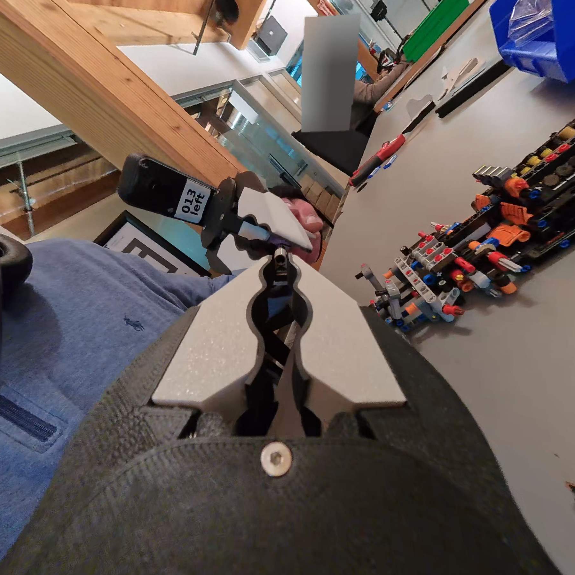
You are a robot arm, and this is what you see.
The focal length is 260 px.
Input: What's the range from the camera to the spot at (385, 190), in cm? A rough figure will do.
Output: It's 52 cm away.
Input: Report the depth value at the spot at (330, 311). I need it in cm. A rough figure will do.
Output: Somewhere near 9 cm.
Input: Which is the more faraway one, the spot at (251, 104) or the spot at (70, 158)?
Output: I'd go with the spot at (251, 104).
Input: Along the viewing direction, how far away is the spot at (376, 203), in cm? A rough figure will do.
Output: Around 51 cm.
Input: Depth estimate for the spot at (571, 16), please. I need it in cm. A rough figure will do.
Output: Somewhere near 21 cm.
Input: I need the actual distance from the spot at (385, 190) to the spot at (70, 158), not the on-screen one. I need it in cm. A rough figure will do.
Output: They're about 350 cm apart.
